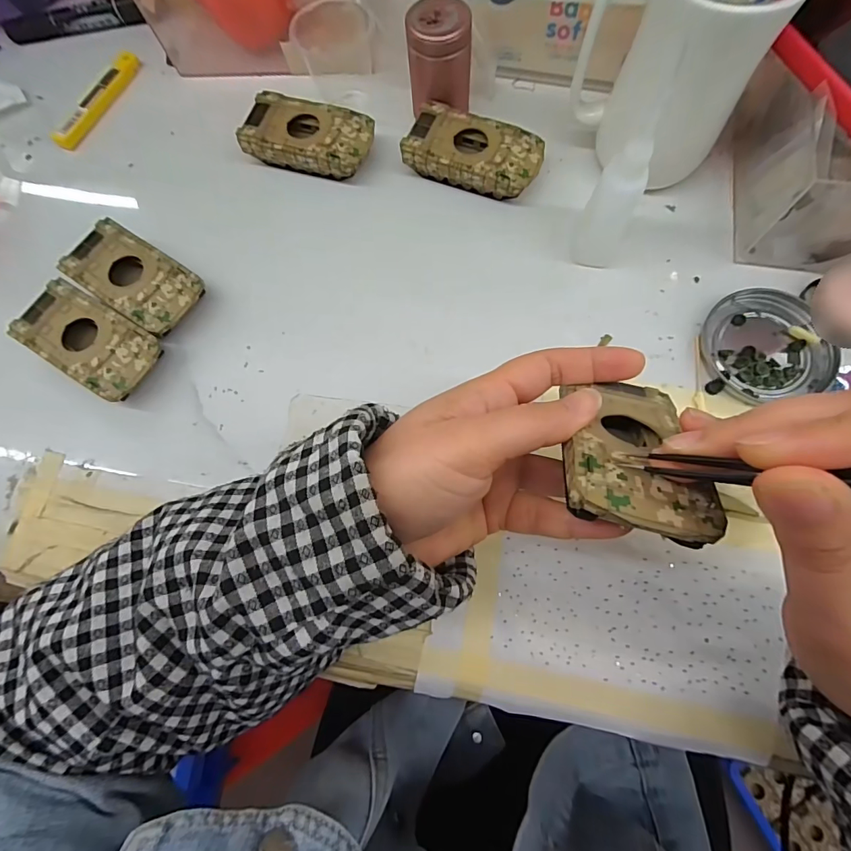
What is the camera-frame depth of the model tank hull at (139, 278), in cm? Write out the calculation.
Opposite edges: (79, 242), (187, 314)
Actual size parallel to the image plane ≈ 9.0 cm
Size in the image = √((187 − 79)² + (314 − 242)²) = 130 px
Focal length ≈ 440 px
Depth = focal length × actual size ÷ size in the image = 440 × 9.0 ÷ 130 = 30.5 cm
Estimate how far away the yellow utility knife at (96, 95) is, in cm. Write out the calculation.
Opposite edges: (135, 56), (59, 147)
Actual size parallel to the image plane ≈ 9.9 cm
Size in the image = √((135 − 59)² + (147 − 56)²) = 119 px
Depth = focal length × actual size ÷ size in the image = 440 × 9.9 ÷ 119 = 36.6 cm
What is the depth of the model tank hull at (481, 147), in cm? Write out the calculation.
Opposite edges: (406, 135), (538, 174)
Actual size parallel to the image plane ≈ 10.2 cm
Size in the image = √((538 − 406)² + (174 − 135)²) = 138 px
Depth = focal length × actual size ÷ size in the image = 440 × 10.2 ÷ 138 = 32.5 cm
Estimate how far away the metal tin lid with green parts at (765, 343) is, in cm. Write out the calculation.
Opposite edges: (698, 349), (840, 349)
Actual size parallel to the image plane ≈ 9.0 cm
Size in the image = 840 − 698 = 142 px
Depth = focal length × actual size ÷ size in the image = 440 × 9.0 ÷ 142 = 27.9 cm
